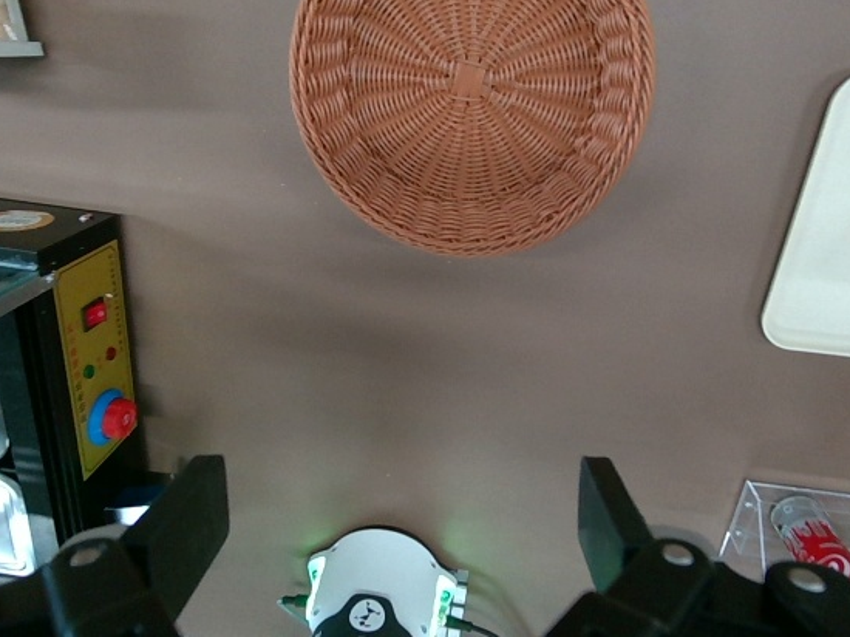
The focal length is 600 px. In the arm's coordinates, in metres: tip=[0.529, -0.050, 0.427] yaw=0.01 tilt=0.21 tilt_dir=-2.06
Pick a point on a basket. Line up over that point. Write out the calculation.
Basket: at (473, 68)
Going straight down, the gripper lands at: (480, 177)
Gap right in the picture ~ -0.007 m
Gap up in the picture ~ 0.095 m
Picture right, in the arm's axes = (cos(yaw), sin(yaw)) = (cos(0.01), sin(0.01)) = (1.000, 0.010)
Picture up, in the arm's axes = (-sin(yaw), cos(yaw)) = (-0.010, 1.000)
Move = gap right * picture right + gap up * picture up = -0.007 * (1.000, 0.010) + 0.095 * (-0.010, 1.000) = (-0.008, 0.095) m
Goal = tip + move = (0.529, -0.050) + (-0.008, 0.095) = (0.521, 0.045) m
Distance to move = sqrt((-0.008)**2 + 0.095**2) = 0.095 m
Already lined up (within 0.02 m)? 0.095 >= 0.02, so no
